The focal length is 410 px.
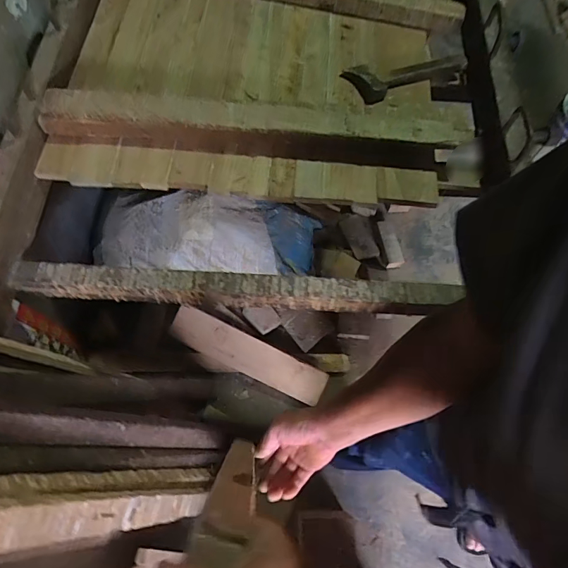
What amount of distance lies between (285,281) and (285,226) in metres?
0.532

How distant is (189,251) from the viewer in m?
1.279

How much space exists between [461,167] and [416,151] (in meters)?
0.116

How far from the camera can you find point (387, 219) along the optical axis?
1.539 m

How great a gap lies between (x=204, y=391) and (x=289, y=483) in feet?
2.638

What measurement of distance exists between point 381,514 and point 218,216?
1.069m

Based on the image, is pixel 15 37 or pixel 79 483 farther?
pixel 15 37

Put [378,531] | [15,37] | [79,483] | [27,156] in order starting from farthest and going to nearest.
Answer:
[378,531] > [15,37] > [27,156] > [79,483]

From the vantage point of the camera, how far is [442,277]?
4.992 ft

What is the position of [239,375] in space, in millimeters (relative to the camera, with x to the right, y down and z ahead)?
(-155, 315, 1404)

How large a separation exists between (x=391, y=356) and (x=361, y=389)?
64 millimetres

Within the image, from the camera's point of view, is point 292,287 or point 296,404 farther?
point 296,404

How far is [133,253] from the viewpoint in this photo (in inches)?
49.91

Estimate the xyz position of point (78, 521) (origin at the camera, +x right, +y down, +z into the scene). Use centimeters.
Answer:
(-34.4, 39.8, 68.0)

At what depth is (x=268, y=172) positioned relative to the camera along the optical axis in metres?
0.879

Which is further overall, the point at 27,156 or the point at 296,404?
the point at 296,404

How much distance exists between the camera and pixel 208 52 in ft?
3.371

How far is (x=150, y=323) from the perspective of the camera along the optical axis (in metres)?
1.464

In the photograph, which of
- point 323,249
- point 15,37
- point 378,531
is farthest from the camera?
point 323,249

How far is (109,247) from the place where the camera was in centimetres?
126.5

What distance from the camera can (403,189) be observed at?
86.0 centimetres

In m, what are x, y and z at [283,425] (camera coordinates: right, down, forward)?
(0.000, 0.195, 0.560)

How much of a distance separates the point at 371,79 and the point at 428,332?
67.0cm
